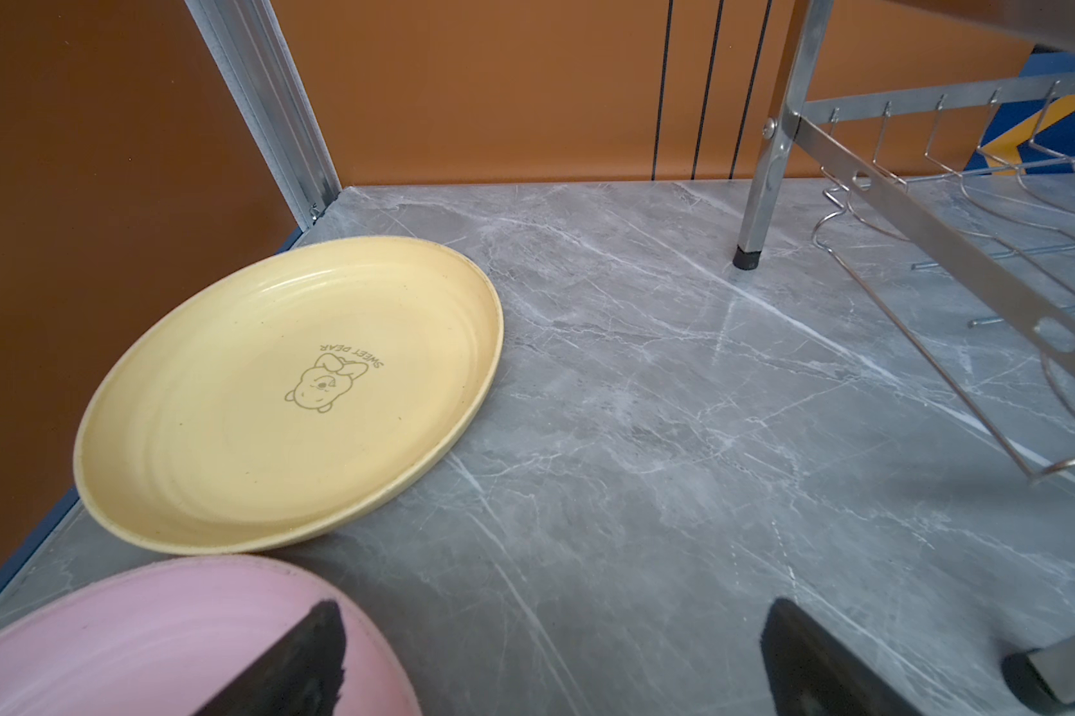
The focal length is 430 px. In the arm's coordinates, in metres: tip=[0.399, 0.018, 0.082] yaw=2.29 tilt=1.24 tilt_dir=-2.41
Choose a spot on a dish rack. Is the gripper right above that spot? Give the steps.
Dish rack: at (1049, 255)
Where the gripper would land: (562, 699)
Gap right in the picture ~ 0.322 m
Gap up in the picture ~ 0.215 m
Picture right, in the arm's axes = (cos(yaw), sin(yaw)) = (cos(2.29), sin(2.29)) = (-0.659, 0.752)
Picture up, in the arm's axes = (-sin(yaw), cos(yaw)) = (-0.752, -0.659)
Move = gap right * picture right + gap up * picture up = 0.322 * (-0.659, 0.752) + 0.215 * (-0.752, -0.659) = (-0.374, 0.100) m
New position = tip + move = (0.399, 0.018) + (-0.374, 0.100) = (0.025, 0.118) m
Distance to move = sqrt((-0.374)**2 + 0.100**2) = 0.387 m
Lined up (within 0.02 m)? 0.387 >= 0.02, so no
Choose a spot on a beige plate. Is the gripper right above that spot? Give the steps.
Beige plate: at (295, 394)
Where the gripper would land: (562, 699)
Gap right in the picture ~ -0.140 m
Gap up in the picture ~ 0.131 m
Picture right, in the arm's axes = (cos(yaw), sin(yaw)) = (cos(2.29), sin(2.29)) = (-0.659, 0.752)
Picture up, in the arm's axes = (-sin(yaw), cos(yaw)) = (-0.752, -0.659)
Move = gap right * picture right + gap up * picture up = -0.140 * (-0.659, 0.752) + 0.131 * (-0.752, -0.659) = (-0.006, -0.192) m
New position = tip + move = (0.399, 0.018) + (-0.006, -0.192) = (0.393, -0.174) m
Distance to move = sqrt((-0.006)**2 + (-0.192)**2) = 0.192 m
Lined up (within 0.02 m)? 0.192 >= 0.02, so no
